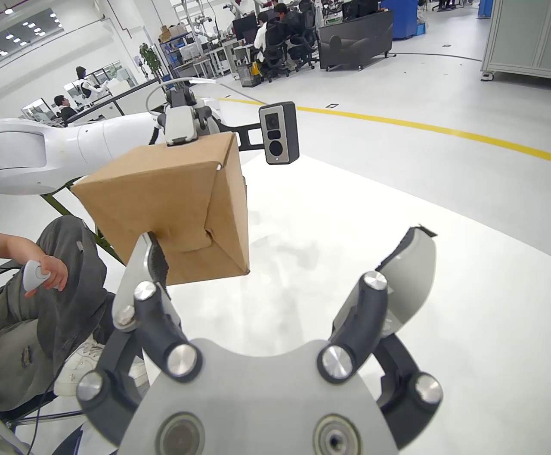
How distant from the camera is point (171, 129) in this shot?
151mm

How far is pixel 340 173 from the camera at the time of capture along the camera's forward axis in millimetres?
522

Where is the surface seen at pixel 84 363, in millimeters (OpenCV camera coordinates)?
(-429, 337, 456)

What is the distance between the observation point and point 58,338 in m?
0.46

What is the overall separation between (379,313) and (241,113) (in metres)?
2.85

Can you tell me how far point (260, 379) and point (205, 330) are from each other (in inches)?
14.22

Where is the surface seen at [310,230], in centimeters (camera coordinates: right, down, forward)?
(9.3, 2.1, 43.6)

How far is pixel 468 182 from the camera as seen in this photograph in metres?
1.11

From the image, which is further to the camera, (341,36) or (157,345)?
(341,36)

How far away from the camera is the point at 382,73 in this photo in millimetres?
2378

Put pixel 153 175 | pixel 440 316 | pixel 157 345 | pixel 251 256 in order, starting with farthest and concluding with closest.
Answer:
pixel 251 256 > pixel 440 316 > pixel 153 175 > pixel 157 345

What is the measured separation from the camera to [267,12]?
2.50 meters

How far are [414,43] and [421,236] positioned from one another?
14.688 ft

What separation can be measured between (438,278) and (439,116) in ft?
6.60

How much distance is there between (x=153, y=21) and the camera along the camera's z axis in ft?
10.41

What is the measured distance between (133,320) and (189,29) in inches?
197.16

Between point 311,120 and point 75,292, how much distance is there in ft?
7.28

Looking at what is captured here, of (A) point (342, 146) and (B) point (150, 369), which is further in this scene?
(A) point (342, 146)

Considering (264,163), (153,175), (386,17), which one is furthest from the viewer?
(386,17)

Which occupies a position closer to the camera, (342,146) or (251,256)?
(251,256)

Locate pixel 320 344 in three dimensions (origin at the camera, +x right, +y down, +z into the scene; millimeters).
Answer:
(16, 37, 60)

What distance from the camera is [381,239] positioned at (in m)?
0.37

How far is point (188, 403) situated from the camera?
49 mm
